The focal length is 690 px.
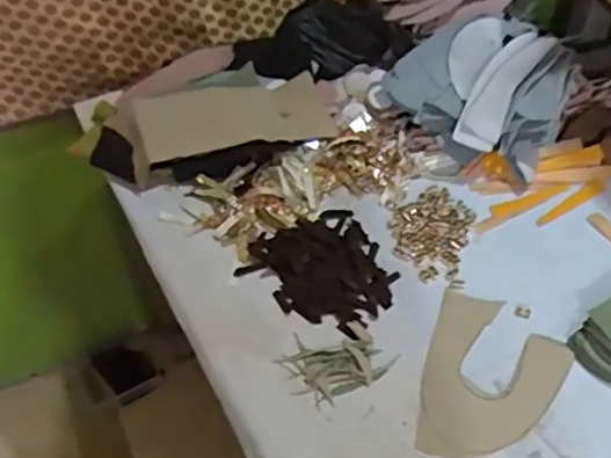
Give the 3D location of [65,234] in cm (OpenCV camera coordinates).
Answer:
(-45.0, 1.4, 136.0)

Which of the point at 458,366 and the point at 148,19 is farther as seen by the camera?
the point at 148,19

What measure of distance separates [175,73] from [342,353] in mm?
521

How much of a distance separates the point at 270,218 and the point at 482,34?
1.239 ft

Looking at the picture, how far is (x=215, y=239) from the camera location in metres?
0.85

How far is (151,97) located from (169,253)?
0.835 ft

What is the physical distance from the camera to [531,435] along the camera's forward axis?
2.246 feet

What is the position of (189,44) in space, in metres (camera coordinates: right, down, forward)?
(-0.177, -0.287, 1.120)

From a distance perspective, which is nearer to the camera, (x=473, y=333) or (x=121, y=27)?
(x=473, y=333)

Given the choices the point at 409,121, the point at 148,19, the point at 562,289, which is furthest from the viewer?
the point at 148,19

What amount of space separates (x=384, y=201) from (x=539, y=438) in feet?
1.16

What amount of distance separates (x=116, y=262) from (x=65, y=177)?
311mm

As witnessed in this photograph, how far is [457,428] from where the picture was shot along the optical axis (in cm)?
69.0

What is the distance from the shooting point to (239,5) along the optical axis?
1108mm

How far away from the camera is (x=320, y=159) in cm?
92.5

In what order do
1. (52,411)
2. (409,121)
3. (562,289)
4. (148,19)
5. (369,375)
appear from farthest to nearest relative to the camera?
1. (52,411)
2. (148,19)
3. (409,121)
4. (562,289)
5. (369,375)

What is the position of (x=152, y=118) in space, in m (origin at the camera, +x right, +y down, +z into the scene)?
(-0.196, -0.142, 0.930)

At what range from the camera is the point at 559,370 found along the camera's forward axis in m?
0.73

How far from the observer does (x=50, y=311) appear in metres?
1.53

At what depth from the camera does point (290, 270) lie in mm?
806

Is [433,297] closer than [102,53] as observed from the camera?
Yes

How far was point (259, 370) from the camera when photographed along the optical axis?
741 mm

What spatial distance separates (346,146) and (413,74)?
13.7cm
